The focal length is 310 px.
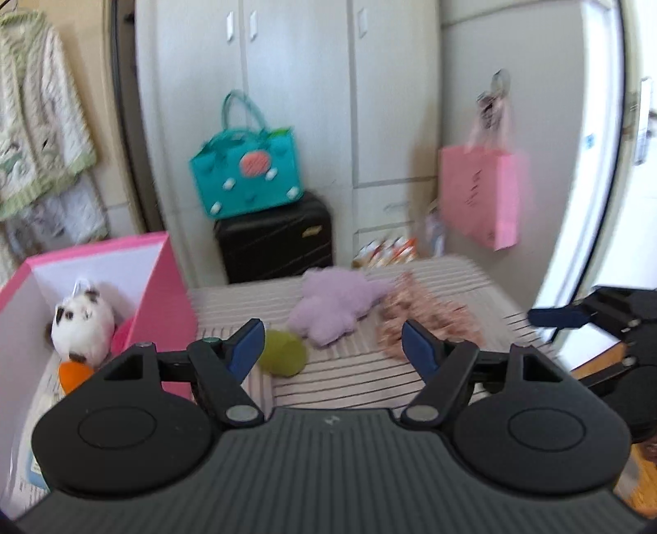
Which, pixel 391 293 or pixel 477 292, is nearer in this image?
pixel 391 293

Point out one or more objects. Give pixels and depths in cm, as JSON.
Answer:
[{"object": "striped bed cover", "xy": [349, 382], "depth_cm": 25.0}, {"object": "open pink box", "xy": [160, 284], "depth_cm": 21.7}]

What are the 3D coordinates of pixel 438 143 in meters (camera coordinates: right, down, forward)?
(0.430, -0.437, 1.110)

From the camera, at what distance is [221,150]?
2.488 ft

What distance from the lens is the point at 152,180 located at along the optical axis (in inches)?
36.92

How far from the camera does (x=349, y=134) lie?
1.016 m

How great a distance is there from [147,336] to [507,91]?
95.6cm

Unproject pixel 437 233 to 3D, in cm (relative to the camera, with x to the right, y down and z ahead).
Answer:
(41.9, -7.8, 114.3)

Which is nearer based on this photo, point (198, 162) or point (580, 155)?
point (580, 155)

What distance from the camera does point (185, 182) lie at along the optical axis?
94.6 centimetres

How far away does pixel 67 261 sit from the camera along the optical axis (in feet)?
0.773

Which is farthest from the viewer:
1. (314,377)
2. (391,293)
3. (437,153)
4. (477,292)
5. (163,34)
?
(437,153)

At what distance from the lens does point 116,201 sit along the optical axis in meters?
0.995

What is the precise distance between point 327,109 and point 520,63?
0.634 metres

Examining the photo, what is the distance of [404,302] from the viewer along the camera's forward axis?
28.9 centimetres

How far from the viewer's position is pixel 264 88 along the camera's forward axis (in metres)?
0.864

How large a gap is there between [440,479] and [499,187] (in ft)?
2.678

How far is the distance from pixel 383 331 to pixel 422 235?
3.269 ft
